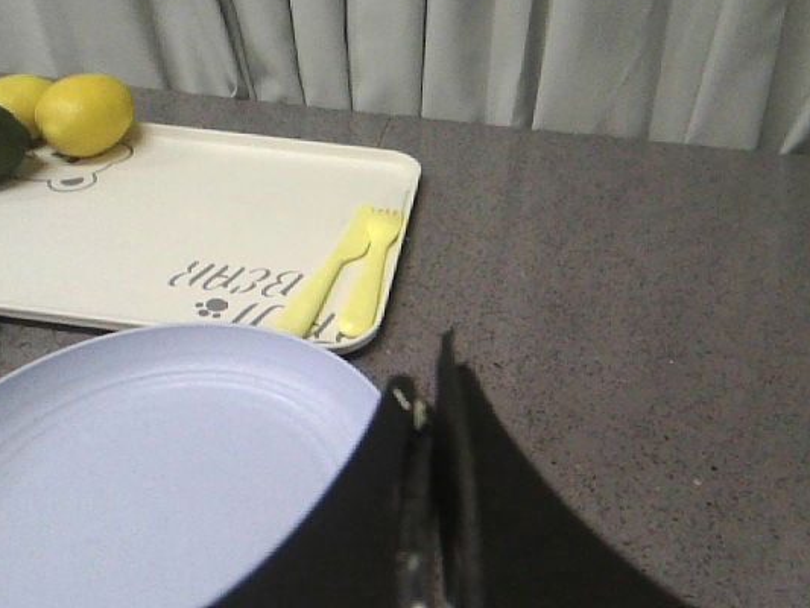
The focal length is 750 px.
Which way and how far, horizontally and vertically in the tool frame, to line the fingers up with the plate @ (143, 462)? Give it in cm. The gripper should go 13.9 cm left and 16.7 cm down.
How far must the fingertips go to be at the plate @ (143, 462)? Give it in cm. Distance is 30.0 cm.
